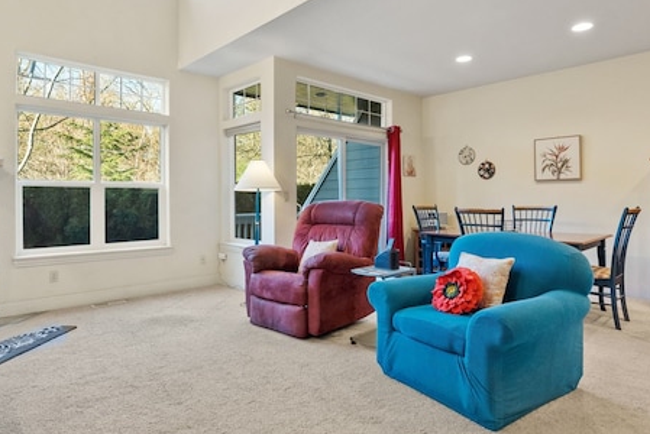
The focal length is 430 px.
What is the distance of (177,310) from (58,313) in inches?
42.4

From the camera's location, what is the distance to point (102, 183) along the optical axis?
456cm

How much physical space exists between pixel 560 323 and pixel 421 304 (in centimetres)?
74

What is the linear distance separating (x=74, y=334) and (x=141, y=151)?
7.13 feet

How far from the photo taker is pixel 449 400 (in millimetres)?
2181

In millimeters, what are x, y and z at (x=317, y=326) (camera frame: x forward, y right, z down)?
(3228, -53, 808)

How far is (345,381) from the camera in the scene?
8.28 ft

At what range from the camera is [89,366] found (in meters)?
2.79

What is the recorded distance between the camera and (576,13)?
11.2 ft

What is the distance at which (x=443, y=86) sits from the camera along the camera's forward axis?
5.60 meters

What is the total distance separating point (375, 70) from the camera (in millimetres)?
4915

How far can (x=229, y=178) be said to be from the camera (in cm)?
528

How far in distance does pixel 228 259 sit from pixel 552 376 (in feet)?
12.6

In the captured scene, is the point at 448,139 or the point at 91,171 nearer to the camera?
the point at 91,171

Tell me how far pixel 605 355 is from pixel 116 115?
4849mm

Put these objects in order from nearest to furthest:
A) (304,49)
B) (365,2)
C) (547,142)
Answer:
1. (365,2)
2. (304,49)
3. (547,142)

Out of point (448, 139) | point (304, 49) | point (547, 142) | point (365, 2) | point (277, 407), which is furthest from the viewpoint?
point (448, 139)

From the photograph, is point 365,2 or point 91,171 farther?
point 91,171

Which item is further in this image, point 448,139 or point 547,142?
point 448,139

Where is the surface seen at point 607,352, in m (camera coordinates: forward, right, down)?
(2.94, 1.93, 0.92)

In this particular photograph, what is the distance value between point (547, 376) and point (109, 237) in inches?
168

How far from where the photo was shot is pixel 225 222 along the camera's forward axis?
532 centimetres

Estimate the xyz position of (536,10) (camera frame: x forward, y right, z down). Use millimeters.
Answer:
(3346, 1693, -1655)
